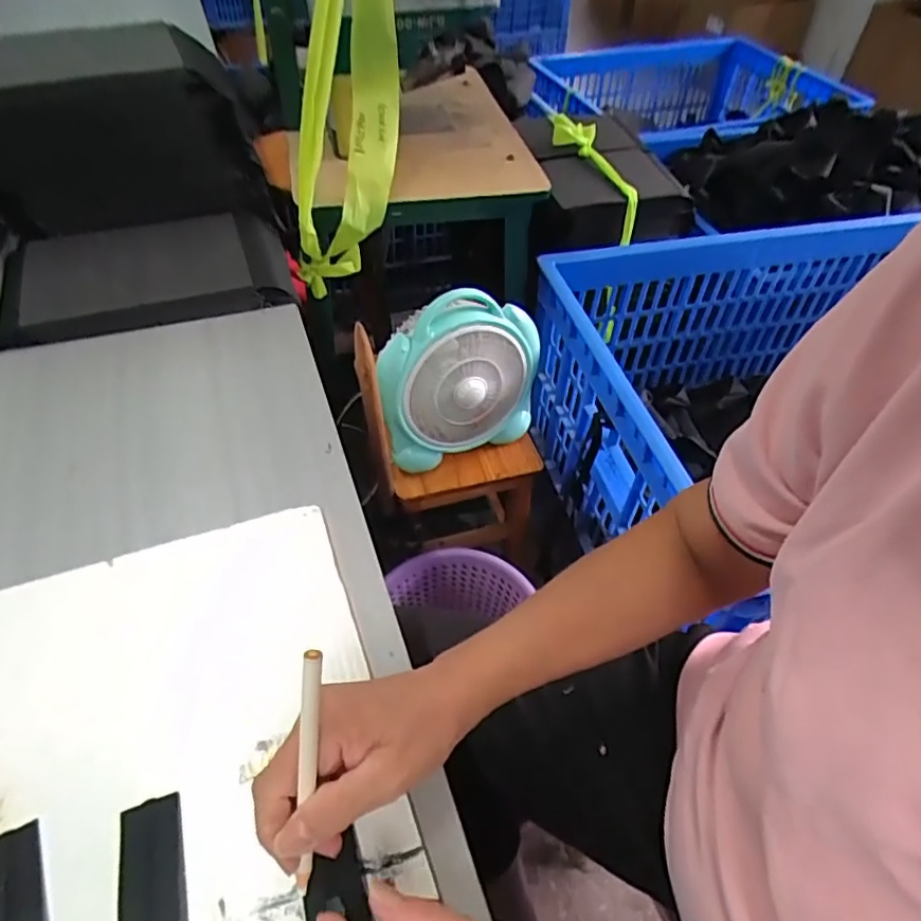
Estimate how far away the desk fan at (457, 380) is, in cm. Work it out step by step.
Edges: (440, 295), (439, 465)
True span ≈ 23.8 cm
Span in pixels = sqrt((440 - 439)^2 + (465 - 295)^2) = 170 px
Focal length ≈ 630 px
Depth = focal length * true span / span in pixels = 630 * 23.8 / 170 = 88.2 cm
